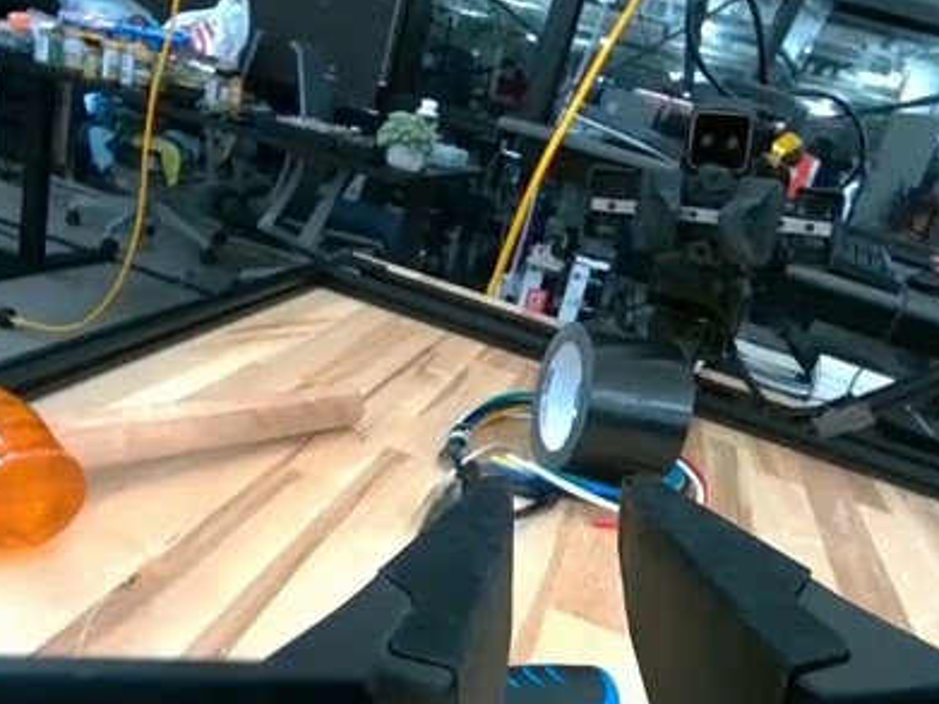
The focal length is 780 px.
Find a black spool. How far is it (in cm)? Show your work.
Position in the image: (615, 392)
Endpoints: (598, 478), (626, 339)
Size in the image = sqrt((626 - 598)^2 + (478 - 339)^2) = 142 px
Actual size: about 9.3 cm
Depth = focal length * actual size / size in the image = 780 * 9.3 / 142 = 51.1 cm
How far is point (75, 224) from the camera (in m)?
3.349
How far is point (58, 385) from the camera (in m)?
0.468
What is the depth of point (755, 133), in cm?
56.3
